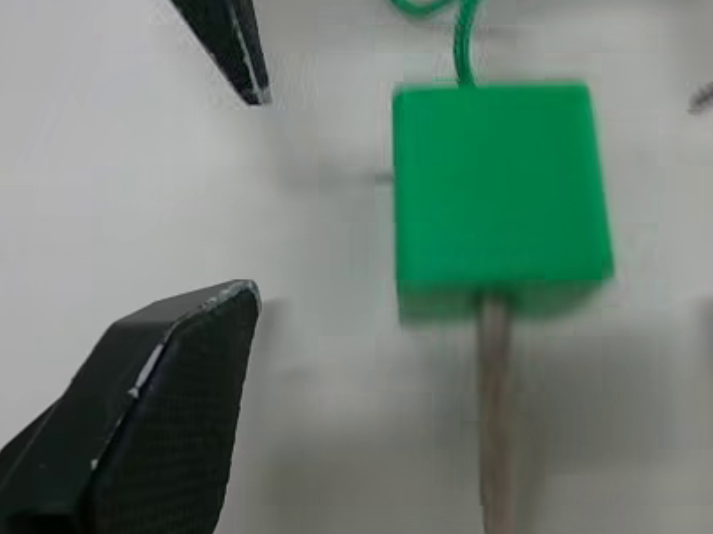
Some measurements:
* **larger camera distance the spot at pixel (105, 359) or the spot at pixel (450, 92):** the spot at pixel (450, 92)
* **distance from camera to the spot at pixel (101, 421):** 0.066 metres
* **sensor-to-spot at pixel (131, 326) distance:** 0.079 metres
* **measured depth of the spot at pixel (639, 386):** 0.102 metres
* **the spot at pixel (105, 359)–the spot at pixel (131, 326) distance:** 0.006 metres
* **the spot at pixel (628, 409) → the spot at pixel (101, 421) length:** 0.073 metres
